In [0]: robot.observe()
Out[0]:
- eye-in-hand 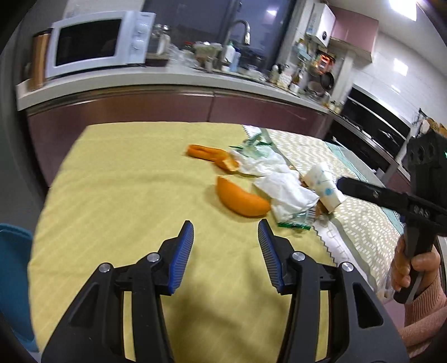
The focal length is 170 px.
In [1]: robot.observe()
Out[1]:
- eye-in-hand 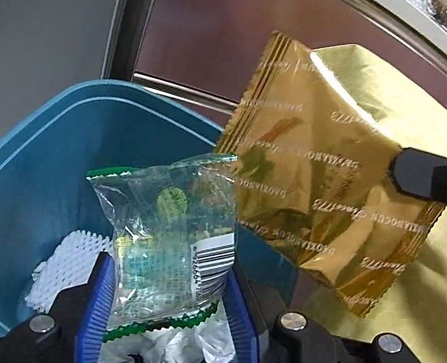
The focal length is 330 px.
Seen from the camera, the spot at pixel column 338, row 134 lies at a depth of one hundred thirty-two millimetres.
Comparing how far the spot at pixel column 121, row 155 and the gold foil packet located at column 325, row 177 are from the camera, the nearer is the gold foil packet located at column 325, row 177.
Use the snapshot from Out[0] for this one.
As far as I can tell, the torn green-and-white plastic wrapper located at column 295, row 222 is two hundred eight millimetres from the camera.
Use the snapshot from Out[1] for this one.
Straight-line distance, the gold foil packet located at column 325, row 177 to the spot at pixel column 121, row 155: one hundred seventy-six millimetres.
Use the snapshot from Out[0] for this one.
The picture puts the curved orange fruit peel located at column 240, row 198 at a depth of two hundred millimetres.
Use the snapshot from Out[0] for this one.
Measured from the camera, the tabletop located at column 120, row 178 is one hundred ninety-two millimetres away.
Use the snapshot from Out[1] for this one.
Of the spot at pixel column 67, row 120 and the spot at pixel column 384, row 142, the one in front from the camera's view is the spot at pixel column 384, row 142.
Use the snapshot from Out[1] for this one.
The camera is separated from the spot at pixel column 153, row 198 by one hundred twenty millimetres.
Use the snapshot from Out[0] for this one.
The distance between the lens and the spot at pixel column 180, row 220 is one hundred seventy-six millimetres.
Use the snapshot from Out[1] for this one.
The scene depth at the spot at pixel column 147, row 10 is five hundred twenty-nine millimetres.
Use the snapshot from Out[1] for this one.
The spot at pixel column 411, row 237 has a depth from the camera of one hundred twenty-seven millimetres.
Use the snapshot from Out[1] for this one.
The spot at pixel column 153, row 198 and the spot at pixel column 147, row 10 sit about five hundred twenty-three millimetres from each other.
